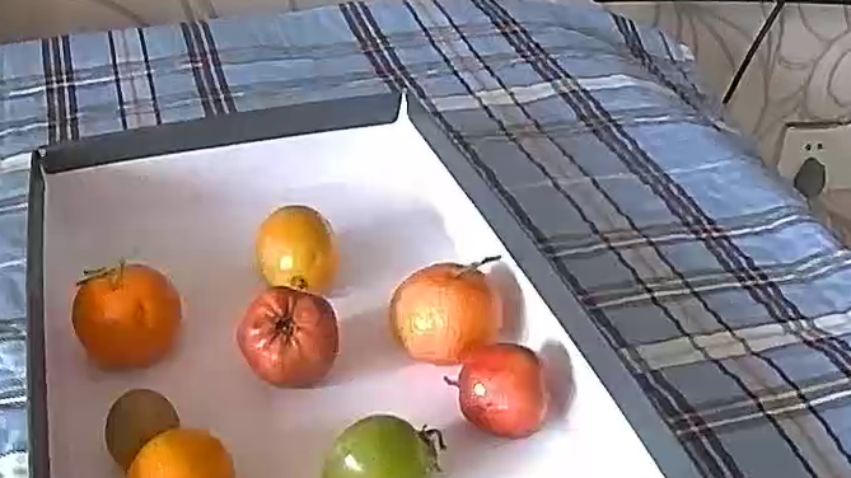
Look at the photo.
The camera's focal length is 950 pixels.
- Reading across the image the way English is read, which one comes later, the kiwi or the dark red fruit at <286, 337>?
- The dark red fruit
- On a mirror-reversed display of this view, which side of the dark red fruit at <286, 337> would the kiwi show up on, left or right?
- Right
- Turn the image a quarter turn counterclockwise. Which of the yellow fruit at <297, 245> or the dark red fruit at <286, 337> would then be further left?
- The yellow fruit
